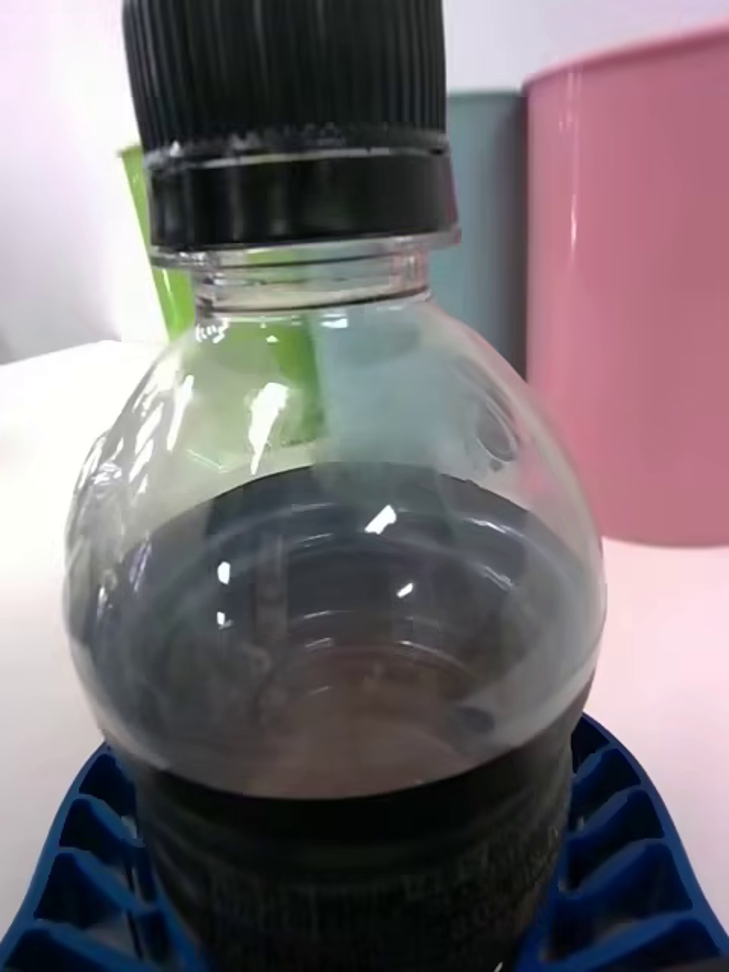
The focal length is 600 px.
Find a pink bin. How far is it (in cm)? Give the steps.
Pixel: (629, 184)
Edge pixels: (628, 50), (628, 538)
Apparent size = 538 - 50 = 488 px
Physical size ≈ 21.9 cm
Depth = focal length × physical size / apparent size = 600 × 21.9 / 488 = 26.9 cm
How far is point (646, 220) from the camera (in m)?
0.253
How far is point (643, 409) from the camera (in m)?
0.286
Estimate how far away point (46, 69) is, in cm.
78.3
